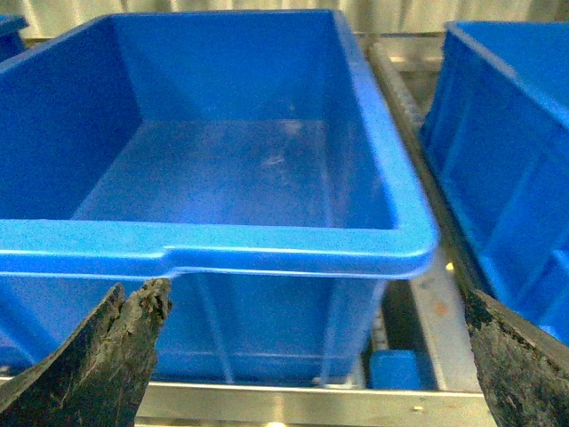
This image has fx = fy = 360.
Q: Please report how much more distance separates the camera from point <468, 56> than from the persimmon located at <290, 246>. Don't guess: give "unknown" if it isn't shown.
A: unknown
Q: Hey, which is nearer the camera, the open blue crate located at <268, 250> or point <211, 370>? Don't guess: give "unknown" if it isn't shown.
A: the open blue crate located at <268, 250>
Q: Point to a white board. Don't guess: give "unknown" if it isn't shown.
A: unknown
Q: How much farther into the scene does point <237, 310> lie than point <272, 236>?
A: approximately 37 mm
